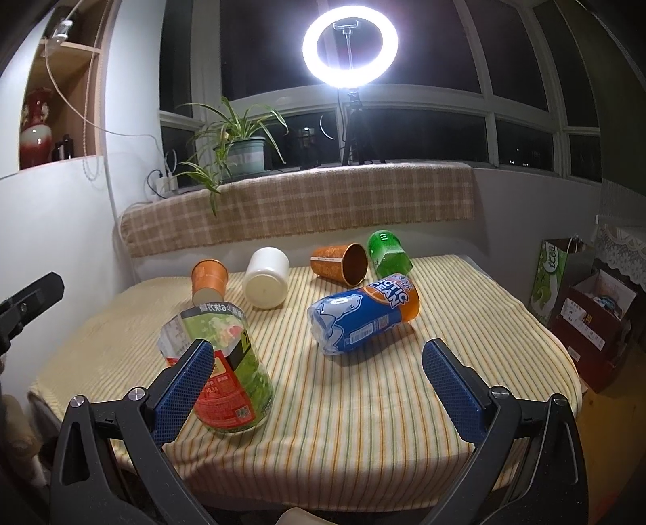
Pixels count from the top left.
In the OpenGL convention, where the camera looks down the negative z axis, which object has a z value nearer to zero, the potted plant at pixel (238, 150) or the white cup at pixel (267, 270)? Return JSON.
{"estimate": "the white cup"}

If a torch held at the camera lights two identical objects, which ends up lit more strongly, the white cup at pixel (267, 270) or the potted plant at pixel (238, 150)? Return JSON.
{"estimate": "the white cup"}

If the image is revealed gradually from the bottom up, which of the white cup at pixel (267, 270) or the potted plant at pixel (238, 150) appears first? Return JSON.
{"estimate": "the white cup"}

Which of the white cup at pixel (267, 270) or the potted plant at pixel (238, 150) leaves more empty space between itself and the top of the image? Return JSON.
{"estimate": "the white cup"}

